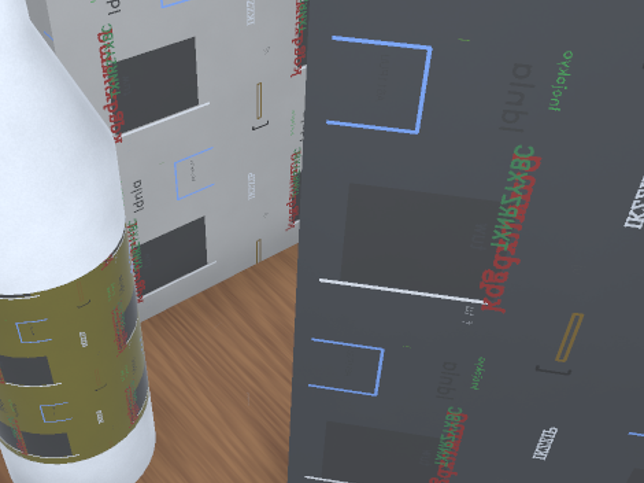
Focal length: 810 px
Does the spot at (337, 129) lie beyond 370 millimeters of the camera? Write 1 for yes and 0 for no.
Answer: 0
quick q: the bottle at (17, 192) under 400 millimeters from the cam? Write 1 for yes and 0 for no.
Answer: 1
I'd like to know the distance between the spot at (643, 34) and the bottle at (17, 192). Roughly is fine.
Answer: ~197 millimeters
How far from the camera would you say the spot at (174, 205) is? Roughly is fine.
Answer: ~452 millimeters
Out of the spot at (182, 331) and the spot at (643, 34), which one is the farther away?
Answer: the spot at (182, 331)
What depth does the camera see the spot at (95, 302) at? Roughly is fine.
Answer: ~318 millimeters
